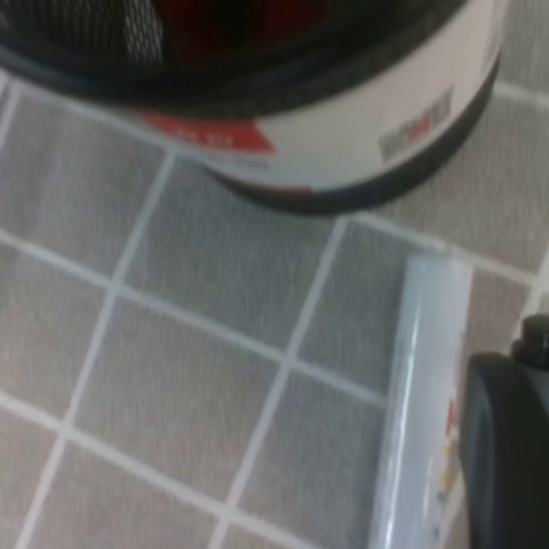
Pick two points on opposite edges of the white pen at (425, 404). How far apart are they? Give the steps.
Real size ≈ 1.5 cm
Endpoints: (388, 399), (455, 408)
Apparent size = √((455 - 388)² + (408 - 399)²) = 68 px
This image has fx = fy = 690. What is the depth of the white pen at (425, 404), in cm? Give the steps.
Distance from the camera = focal length · real size / apparent size = 690 · 1.5 / 68 = 15.2 cm
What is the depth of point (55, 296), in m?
0.197
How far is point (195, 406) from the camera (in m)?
0.186
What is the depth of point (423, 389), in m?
0.161
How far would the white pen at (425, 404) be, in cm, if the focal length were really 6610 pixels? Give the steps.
Distance from the camera = focal length · real size / apparent size = 6610 · 1.5 / 68 = 145.8 cm
